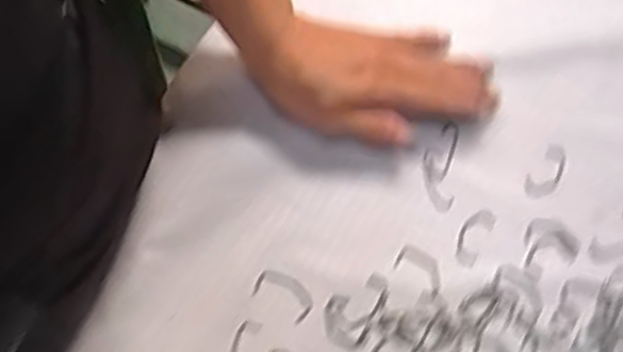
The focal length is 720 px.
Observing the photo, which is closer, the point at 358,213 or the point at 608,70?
the point at 358,213

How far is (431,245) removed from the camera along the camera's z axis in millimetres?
453

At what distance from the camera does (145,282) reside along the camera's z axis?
1.421 ft

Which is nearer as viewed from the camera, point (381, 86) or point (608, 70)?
point (381, 86)

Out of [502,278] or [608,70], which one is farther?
[608,70]

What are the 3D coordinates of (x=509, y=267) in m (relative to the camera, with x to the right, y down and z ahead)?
(0.124, 0.057, 0.449)

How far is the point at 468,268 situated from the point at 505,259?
24mm

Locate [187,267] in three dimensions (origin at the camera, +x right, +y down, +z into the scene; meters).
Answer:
(-0.075, 0.056, 0.439)

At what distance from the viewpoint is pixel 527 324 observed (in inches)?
17.29

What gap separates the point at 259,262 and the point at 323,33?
14.8 centimetres

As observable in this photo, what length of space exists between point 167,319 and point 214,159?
10.2 centimetres

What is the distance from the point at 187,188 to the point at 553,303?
23.7 centimetres

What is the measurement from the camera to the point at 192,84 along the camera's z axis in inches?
18.79

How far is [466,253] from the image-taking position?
454 millimetres

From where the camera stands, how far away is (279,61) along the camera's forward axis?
1.436 feet

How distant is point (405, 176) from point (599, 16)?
20.4cm

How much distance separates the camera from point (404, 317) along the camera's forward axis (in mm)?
437

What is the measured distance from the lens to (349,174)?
46.6 cm

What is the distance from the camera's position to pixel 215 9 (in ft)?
1.432

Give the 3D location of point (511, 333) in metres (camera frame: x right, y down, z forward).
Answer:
(0.122, 0.096, 0.437)

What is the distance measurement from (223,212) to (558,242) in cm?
21.3
